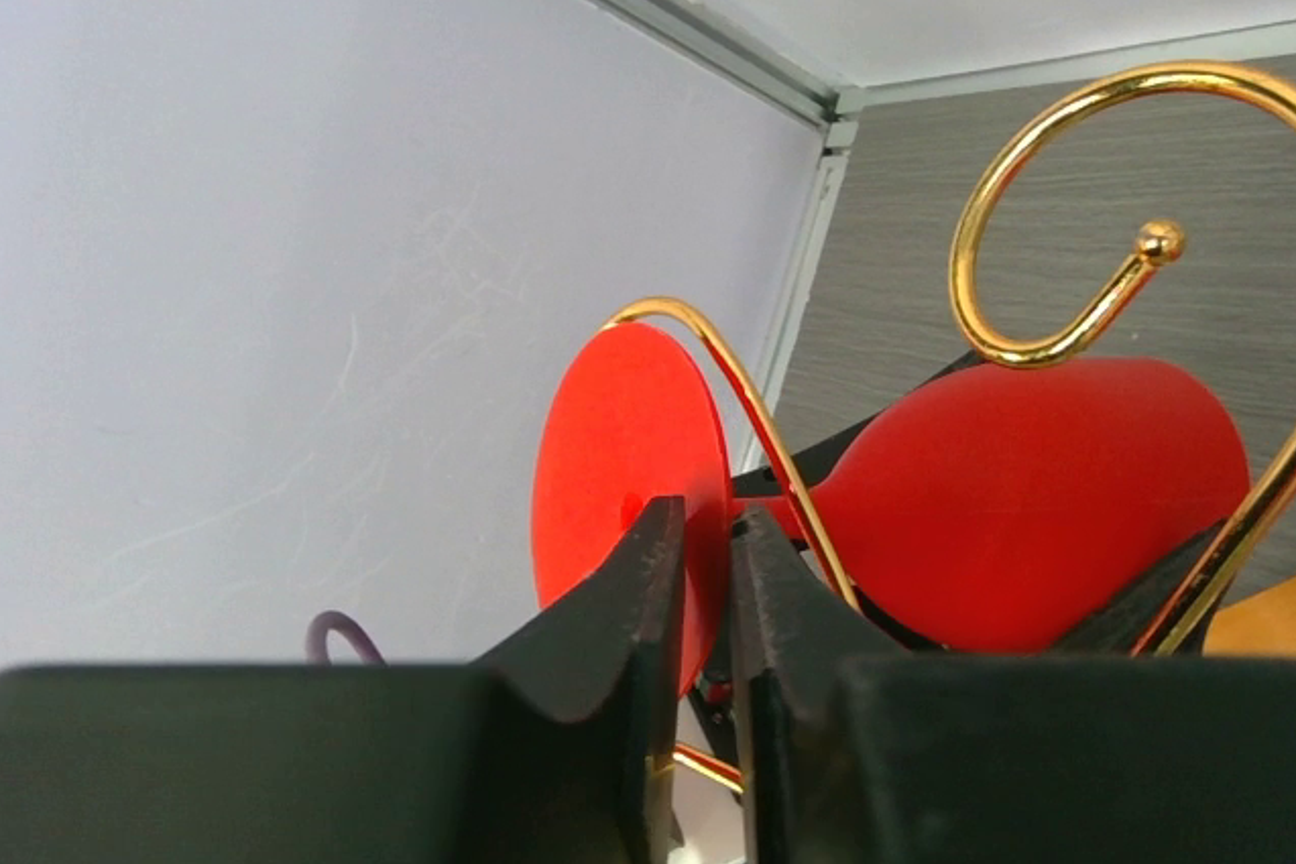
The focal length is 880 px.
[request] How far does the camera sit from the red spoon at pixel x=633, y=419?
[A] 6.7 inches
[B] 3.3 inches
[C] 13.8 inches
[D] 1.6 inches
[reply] [A]
